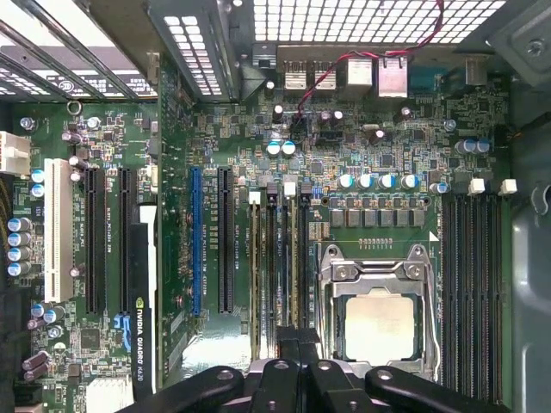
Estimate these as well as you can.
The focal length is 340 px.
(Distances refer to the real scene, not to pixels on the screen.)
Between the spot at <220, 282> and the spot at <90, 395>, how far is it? About 10.3 cm.
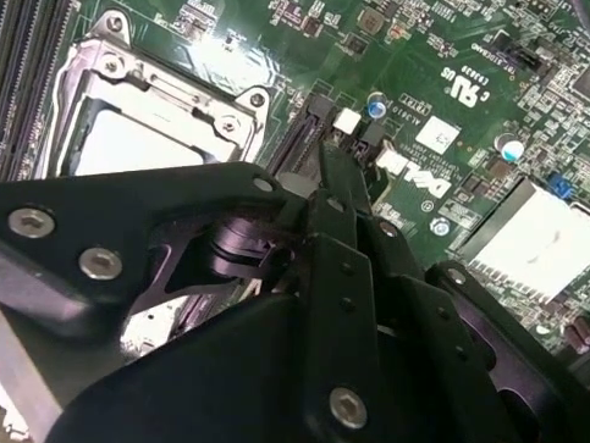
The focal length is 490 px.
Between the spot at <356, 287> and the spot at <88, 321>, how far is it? About 4.7 cm.
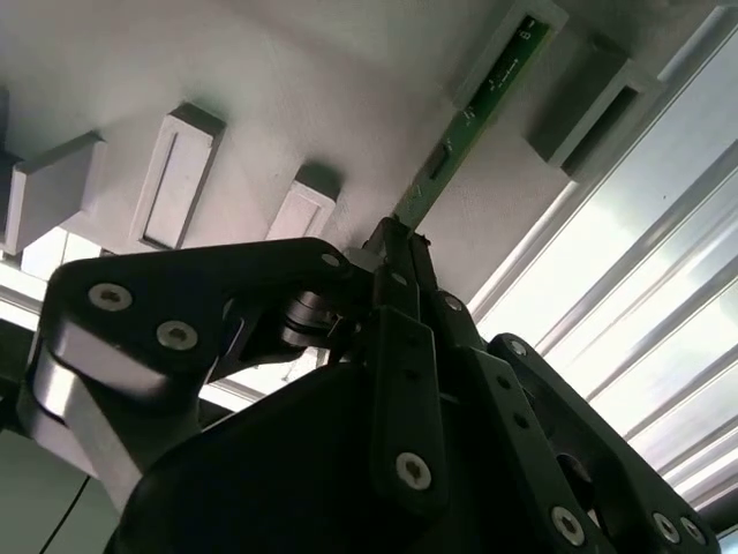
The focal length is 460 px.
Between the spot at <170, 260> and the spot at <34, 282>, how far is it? About 17.3 cm.
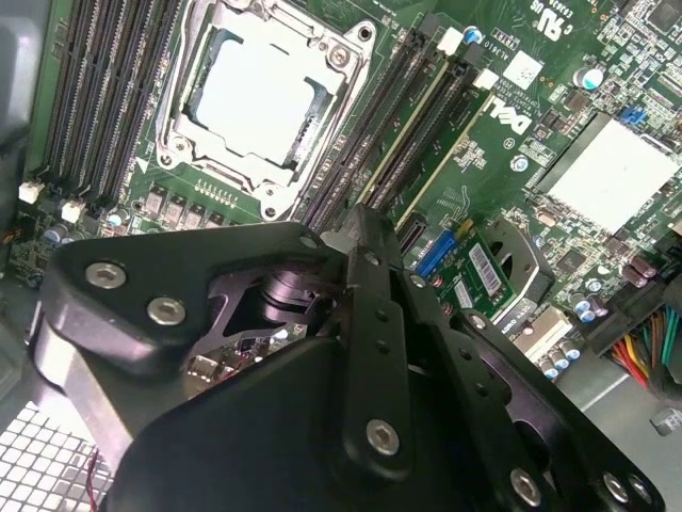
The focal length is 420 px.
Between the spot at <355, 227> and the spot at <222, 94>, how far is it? About 8.6 cm.
